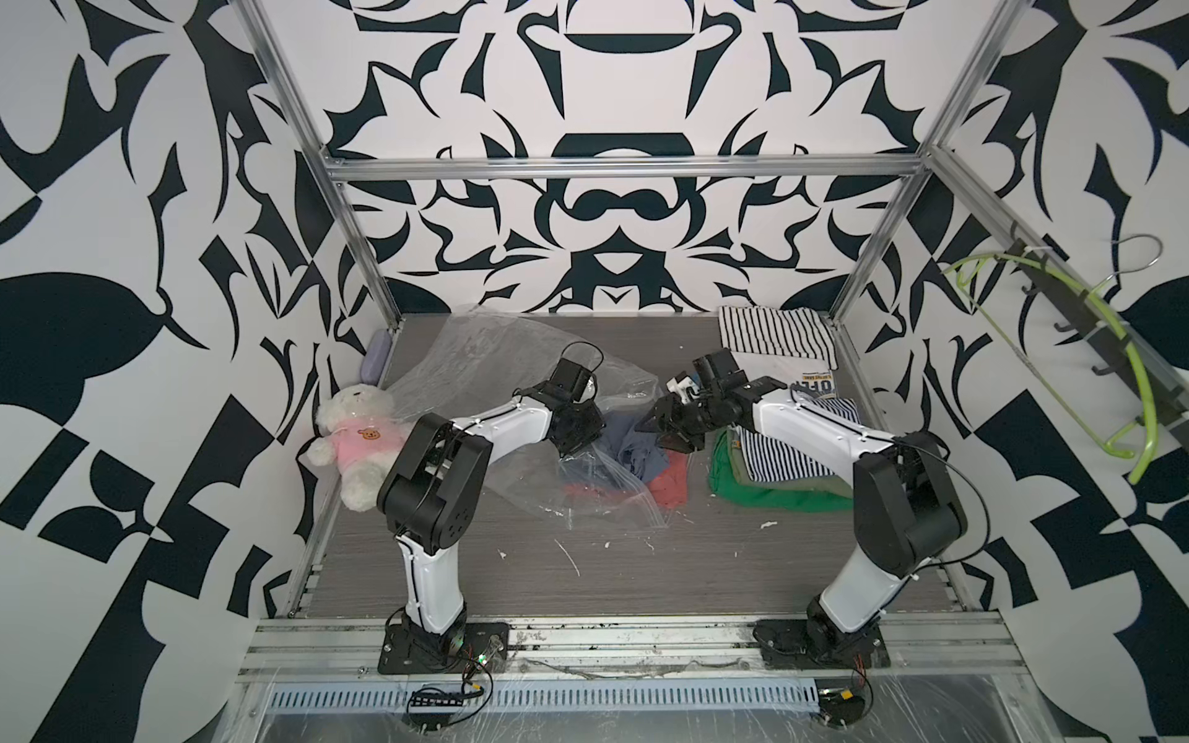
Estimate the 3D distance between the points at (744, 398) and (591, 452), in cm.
34.3
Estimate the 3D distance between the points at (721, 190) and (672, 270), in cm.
23.1
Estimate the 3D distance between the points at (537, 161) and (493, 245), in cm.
23.7
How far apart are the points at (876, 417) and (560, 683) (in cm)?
87.7
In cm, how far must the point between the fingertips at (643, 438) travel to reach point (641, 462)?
4.4
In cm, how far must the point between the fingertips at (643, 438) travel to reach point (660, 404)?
8.9
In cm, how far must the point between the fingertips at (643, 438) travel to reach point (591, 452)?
10.5
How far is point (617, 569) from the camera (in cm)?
83.6
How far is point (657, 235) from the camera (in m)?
1.093
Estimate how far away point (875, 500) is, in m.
0.472
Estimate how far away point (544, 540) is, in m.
0.855
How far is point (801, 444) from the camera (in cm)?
59.2
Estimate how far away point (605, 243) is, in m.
1.111
